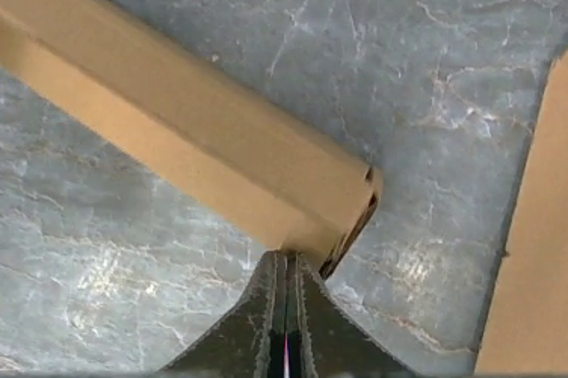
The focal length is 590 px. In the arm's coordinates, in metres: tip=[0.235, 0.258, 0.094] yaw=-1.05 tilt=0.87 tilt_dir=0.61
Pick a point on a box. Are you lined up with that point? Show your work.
Box: at (145, 89)
Going straight down, the gripper lands at: (309, 239)
Error right in the image ≈ -0.035 m
Error up in the image ≈ 0.045 m
Image right, in the arm's axes = (cos(yaw), sin(yaw)) = (cos(-1.05), sin(-1.05)) = (0.498, -0.867)
Image up, in the arm's axes = (-sin(yaw), cos(yaw)) = (0.867, 0.498)
Move = error right * image right + error up * image up = -0.035 * (0.498, -0.867) + 0.045 * (0.867, 0.498) = (0.022, 0.053) m
Goal = tip + move = (0.235, 0.258) + (0.022, 0.053) = (0.257, 0.311) m
Length of the move = sqrt(0.022^2 + 0.053^2) = 0.057 m
Lined up (within 0.02 m)? 0.057 >= 0.02, so no
